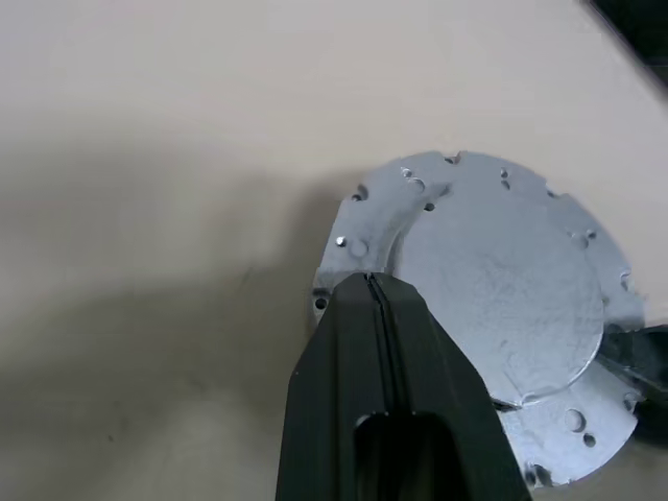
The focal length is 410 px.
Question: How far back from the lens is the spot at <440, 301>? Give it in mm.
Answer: 98

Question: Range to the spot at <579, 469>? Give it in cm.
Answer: 9.7

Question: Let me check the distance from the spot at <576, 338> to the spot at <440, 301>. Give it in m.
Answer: 0.038

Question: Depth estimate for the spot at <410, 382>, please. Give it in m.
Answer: 0.060

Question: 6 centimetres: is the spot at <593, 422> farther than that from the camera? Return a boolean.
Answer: True

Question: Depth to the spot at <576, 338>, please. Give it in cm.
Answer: 10.3

